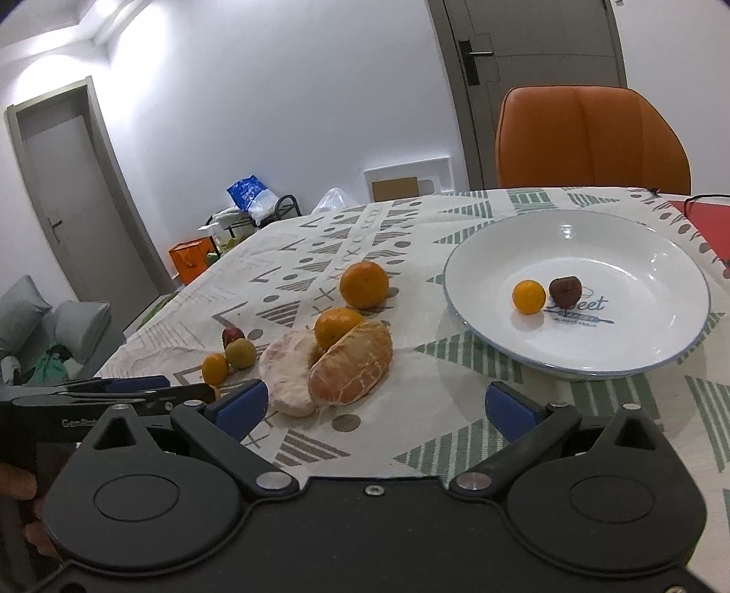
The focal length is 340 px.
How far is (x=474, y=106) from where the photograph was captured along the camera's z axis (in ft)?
4.456

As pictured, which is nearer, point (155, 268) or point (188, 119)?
point (188, 119)

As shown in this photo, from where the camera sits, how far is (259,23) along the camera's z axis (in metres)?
1.307

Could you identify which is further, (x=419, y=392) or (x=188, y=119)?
(x=188, y=119)

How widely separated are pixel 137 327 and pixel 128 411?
8.916 ft

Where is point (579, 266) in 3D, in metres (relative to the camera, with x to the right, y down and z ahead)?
(0.176, -0.030, 0.256)

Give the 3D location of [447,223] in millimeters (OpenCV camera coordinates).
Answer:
(88, -95, 400)

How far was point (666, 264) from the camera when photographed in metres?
0.195

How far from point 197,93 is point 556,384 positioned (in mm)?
2341

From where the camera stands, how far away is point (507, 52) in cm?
114.5

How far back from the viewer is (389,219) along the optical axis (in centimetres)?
46.3

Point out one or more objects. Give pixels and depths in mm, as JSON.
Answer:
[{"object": "white plate", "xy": [639, 256], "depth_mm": 222}, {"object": "dark red fruit", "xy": [565, 292], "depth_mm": 217}]

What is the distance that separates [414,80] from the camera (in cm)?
136.5

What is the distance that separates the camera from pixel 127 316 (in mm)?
2187

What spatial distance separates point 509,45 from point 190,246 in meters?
2.367

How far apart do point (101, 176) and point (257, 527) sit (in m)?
2.998

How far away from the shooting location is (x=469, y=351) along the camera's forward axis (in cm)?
22.3

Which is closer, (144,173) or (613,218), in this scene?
(613,218)
